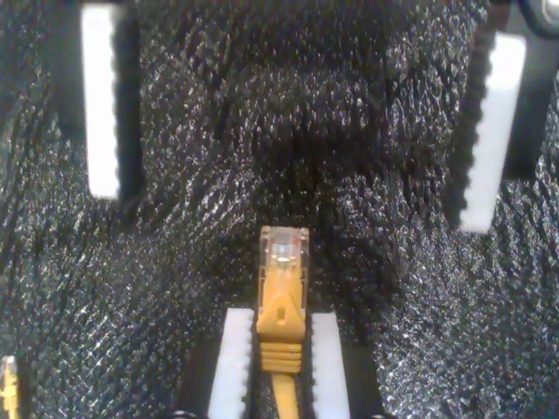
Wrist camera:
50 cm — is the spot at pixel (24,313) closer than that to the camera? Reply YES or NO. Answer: YES
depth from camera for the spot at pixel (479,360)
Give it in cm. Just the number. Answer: 37.1
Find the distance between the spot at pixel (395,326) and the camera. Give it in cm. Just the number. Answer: 37.8
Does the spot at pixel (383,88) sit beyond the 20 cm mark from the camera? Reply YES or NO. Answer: YES
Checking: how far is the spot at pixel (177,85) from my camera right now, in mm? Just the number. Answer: 404
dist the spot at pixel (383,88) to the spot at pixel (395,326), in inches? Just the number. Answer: 6.8
